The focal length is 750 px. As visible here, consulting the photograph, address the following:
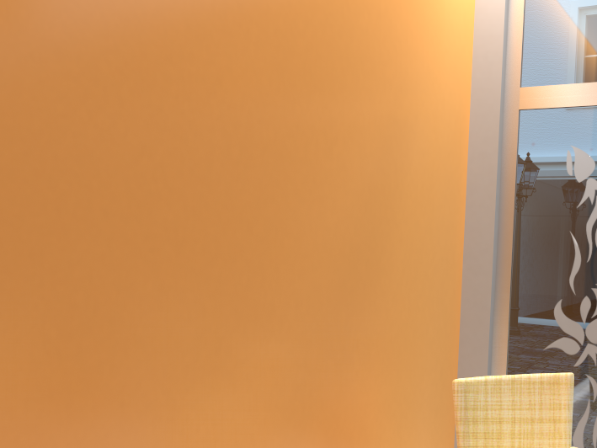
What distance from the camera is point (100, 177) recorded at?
2200 mm

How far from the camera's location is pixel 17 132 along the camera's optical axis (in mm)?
1953

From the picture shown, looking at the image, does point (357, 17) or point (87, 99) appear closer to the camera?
point (87, 99)

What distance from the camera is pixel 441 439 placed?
15.4ft

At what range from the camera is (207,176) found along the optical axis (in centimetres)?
263

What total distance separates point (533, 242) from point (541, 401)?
1476 mm

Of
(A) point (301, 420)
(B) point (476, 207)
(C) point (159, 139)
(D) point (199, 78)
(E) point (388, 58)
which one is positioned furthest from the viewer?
(B) point (476, 207)

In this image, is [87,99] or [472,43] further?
[472,43]

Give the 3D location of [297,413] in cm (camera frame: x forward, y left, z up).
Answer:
(318, 0, -82)

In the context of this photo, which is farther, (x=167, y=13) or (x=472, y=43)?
(x=472, y=43)

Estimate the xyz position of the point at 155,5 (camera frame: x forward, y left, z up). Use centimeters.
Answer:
(239, 45, 69)

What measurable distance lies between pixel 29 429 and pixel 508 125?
3.77m

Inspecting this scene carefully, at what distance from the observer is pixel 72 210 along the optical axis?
2.11 metres

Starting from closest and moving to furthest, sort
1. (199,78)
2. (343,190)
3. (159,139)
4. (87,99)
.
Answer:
(87,99)
(159,139)
(199,78)
(343,190)

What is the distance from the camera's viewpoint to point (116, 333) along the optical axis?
2264 millimetres

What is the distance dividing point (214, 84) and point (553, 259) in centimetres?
290

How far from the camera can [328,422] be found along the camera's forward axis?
11.2ft

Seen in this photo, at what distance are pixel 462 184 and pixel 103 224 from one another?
3.14m

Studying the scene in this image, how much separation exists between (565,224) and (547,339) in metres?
0.74

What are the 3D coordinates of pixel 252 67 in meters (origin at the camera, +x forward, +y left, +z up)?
(2.84, 0.17, 0.59)

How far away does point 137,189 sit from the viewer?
233cm

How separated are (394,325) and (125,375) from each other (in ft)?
6.62

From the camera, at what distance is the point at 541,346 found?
15.5 ft
